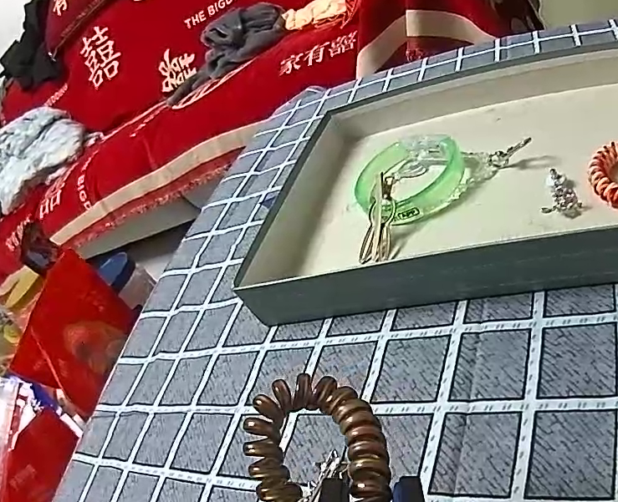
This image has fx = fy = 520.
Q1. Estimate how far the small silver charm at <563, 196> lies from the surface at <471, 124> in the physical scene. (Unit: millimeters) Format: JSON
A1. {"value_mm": 130}

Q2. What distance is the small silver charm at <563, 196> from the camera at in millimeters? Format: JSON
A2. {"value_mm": 256}

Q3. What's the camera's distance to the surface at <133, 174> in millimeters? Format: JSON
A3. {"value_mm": 1525}

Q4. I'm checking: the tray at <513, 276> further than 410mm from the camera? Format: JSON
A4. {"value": false}

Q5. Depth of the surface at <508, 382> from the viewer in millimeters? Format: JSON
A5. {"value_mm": 198}

